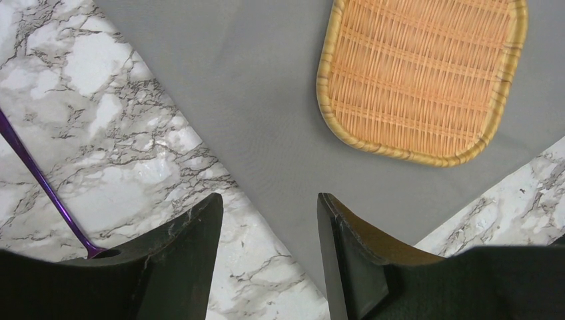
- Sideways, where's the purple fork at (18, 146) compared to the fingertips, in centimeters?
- left: 21.7 cm
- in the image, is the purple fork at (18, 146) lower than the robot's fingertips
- no
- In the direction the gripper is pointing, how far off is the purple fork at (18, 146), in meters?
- 0.086 m
